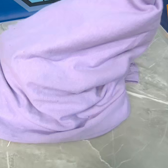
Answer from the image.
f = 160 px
> So how far away from us is pixel (80, 134) in this picture in cm?
The camera is 20 cm from pixel (80, 134).
> What is the distance between the camera and the cloth near (60, 63) in cm?
Close to 19 cm.
> Compute the depth of the counter near (66, 164) in camera coordinates. [cm]
Estimated at 19 cm.
